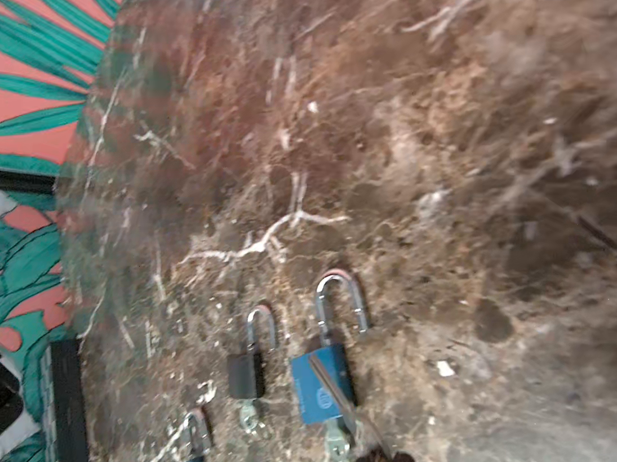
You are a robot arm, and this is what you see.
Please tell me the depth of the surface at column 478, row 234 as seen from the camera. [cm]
Approximately 14.5 cm.
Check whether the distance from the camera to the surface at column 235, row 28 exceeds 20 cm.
yep
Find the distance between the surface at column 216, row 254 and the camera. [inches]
It's about 12.8 in away.
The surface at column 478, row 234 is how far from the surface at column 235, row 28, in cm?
It's about 24.8 cm.
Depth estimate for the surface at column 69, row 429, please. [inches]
Around 25.3 in.
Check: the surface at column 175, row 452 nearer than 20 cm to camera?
nope
